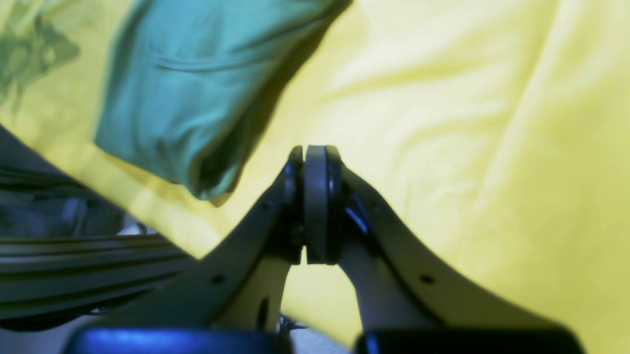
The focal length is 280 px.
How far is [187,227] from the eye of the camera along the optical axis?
27.5cm

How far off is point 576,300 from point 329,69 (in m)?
0.273

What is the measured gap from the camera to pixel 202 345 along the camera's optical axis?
0.121 ft

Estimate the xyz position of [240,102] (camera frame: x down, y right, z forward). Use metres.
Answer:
(-0.072, -0.071, 0.273)

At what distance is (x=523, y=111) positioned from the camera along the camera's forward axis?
226mm

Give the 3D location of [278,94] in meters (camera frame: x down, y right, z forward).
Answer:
(-0.082, -0.036, 0.282)

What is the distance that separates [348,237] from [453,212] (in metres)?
0.167

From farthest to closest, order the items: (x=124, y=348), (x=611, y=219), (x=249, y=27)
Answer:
(x=249, y=27)
(x=611, y=219)
(x=124, y=348)

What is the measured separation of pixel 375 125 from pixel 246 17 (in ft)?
0.563

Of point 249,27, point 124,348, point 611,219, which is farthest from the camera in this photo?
point 249,27

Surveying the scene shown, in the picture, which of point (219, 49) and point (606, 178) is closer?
point (606, 178)

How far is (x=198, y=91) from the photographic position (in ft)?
0.922

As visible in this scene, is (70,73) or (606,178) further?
(70,73)

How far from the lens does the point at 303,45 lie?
0.287 m

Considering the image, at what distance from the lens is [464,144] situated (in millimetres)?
232

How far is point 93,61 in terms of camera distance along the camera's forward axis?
0.341 meters

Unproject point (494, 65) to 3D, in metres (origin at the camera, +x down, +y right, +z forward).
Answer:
(-0.096, 0.155, 0.240)

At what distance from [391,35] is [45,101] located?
0.410m

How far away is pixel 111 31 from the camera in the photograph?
344mm

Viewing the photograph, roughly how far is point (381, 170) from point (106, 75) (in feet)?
1.077

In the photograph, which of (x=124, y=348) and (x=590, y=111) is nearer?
(x=124, y=348)

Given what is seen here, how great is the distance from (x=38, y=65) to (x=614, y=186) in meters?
0.617

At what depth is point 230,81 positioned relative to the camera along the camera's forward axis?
277 millimetres
